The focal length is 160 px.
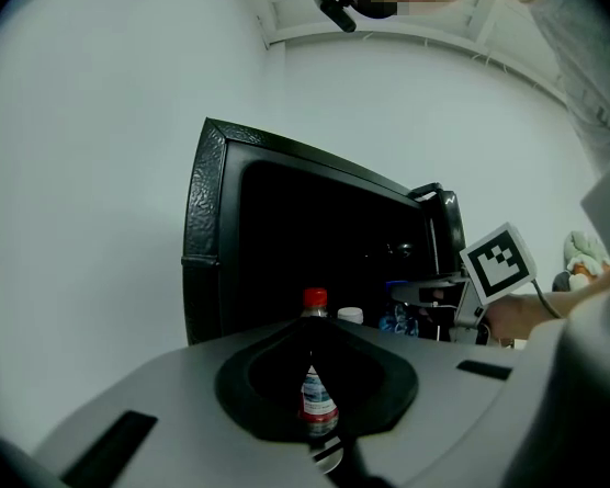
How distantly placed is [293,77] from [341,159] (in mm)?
1222

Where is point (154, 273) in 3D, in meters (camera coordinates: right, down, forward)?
(-0.311, 0.067, 0.272)

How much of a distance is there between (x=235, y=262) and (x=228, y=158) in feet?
0.25

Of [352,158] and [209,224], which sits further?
[352,158]

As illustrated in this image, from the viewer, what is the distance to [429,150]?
2.226 feet

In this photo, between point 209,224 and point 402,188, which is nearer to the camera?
point 209,224

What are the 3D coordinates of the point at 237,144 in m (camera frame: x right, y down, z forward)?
(-0.052, -0.076, 0.109)

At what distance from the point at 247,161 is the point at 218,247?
0.219ft

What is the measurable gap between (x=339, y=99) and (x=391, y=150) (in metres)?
0.45

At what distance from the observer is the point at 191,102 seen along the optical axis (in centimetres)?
32.5

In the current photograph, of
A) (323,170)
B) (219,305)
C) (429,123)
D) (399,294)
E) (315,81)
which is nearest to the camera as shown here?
(219,305)

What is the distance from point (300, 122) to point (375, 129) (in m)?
0.41

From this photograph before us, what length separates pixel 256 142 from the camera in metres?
0.12

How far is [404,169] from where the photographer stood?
0.69m

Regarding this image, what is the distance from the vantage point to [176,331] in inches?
11.96

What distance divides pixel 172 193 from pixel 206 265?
36.5 centimetres

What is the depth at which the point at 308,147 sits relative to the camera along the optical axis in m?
0.14

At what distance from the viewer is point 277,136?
128 mm

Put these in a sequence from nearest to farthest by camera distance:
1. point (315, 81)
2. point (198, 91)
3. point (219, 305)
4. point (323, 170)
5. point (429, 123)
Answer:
1. point (219, 305)
2. point (323, 170)
3. point (198, 91)
4. point (429, 123)
5. point (315, 81)

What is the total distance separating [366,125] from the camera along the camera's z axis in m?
0.73

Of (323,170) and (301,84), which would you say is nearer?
(323,170)

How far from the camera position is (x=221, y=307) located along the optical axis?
0.09 metres

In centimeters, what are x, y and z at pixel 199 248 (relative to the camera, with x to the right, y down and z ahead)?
(-6.4, 0.3, 9.1)
